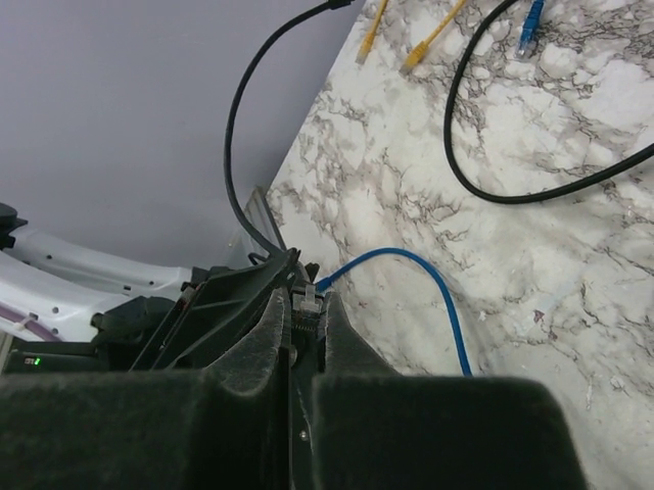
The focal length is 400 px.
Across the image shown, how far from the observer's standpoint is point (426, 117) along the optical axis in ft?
1.416

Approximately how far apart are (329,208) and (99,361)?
0.343 metres

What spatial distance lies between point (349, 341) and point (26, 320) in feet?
1.210

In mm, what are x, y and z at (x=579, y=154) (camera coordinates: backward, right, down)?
(-286, 180, -67)

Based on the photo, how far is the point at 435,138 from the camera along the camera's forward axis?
16.24 inches

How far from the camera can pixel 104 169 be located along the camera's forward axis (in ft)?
2.211

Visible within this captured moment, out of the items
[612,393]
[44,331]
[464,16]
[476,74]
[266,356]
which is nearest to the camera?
[266,356]

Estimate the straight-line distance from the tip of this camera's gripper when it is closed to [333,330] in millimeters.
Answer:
48

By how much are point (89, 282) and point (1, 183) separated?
13.42 inches

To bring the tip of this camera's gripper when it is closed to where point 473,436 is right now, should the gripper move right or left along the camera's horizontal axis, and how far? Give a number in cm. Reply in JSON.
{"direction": "right", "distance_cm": 1.7}

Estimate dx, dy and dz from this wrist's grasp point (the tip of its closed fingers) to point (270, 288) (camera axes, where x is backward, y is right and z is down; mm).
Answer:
(-55, -25, 1)

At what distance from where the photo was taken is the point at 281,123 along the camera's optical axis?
72.4cm

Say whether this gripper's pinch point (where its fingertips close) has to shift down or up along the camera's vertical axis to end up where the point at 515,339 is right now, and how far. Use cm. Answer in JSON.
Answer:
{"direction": "down", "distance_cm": 4.8}

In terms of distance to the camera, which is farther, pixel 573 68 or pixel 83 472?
pixel 573 68

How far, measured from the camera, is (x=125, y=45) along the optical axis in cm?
57.8

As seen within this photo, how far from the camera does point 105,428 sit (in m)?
0.030

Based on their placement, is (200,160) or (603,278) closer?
(603,278)

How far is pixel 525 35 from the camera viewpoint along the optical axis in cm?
33.4

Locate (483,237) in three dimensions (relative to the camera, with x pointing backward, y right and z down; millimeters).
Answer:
(-338, 130, -9)

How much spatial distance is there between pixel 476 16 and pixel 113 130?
0.555 meters

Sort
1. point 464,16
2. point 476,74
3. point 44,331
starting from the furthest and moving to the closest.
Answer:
point 464,16
point 476,74
point 44,331

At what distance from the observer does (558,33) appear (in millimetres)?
323

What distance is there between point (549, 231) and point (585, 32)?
0.158 metres

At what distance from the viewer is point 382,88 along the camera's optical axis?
0.511 m

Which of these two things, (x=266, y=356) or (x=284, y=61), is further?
(x=284, y=61)

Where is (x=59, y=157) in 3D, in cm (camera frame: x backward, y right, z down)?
(-63.7, -43.5, -14.5)

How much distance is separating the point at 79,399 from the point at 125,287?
0.481 metres
